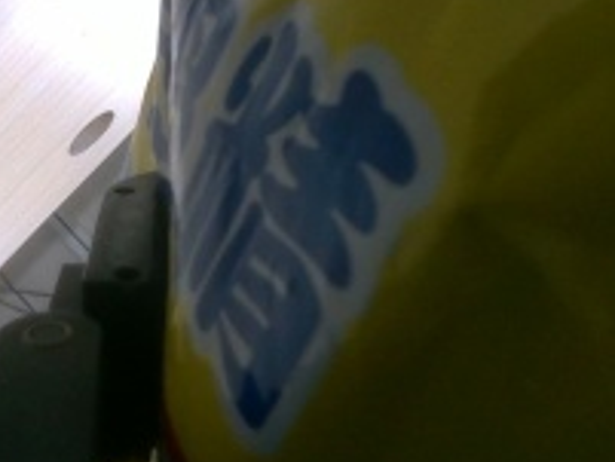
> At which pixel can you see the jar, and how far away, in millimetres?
I can't spot any jar.
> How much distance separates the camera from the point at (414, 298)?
58 millimetres.
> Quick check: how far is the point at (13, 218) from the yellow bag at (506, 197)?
538 millimetres.
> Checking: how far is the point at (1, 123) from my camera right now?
369 millimetres.
